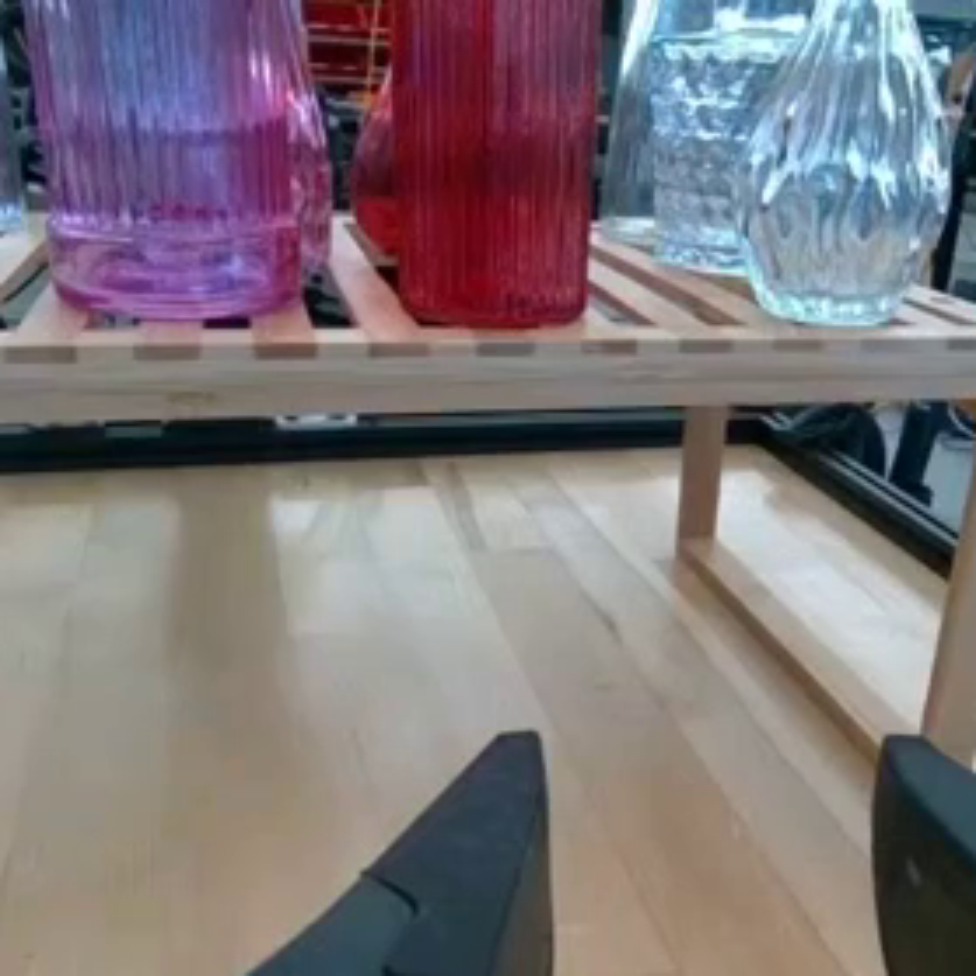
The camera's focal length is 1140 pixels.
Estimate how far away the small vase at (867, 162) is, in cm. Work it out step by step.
True span ≈ 5.5 cm
Endpoints: (750, 162), (946, 162)
Apparent span = 946 - 750 = 196 px
Depth = focal length * true span / apparent span = 1140 * 5.5 / 196 = 32.0 cm
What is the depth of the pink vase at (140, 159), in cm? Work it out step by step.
True span ≈ 6.2 cm
Endpoints: (50, 159), (306, 159)
Apparent span = 306 - 50 = 256 px
Depth = focal length * true span / apparent span = 1140 * 6.2 / 256 = 27.6 cm
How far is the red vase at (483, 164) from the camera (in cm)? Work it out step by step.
True span ≈ 5.1 cm
Endpoints: (397, 164), (589, 164)
Apparent span = 589 - 397 = 192 px
Depth = focal length * true span / apparent span = 1140 * 5.1 / 192 = 30.3 cm
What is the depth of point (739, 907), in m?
0.339
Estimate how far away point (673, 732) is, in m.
0.427
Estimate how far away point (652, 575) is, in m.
0.569
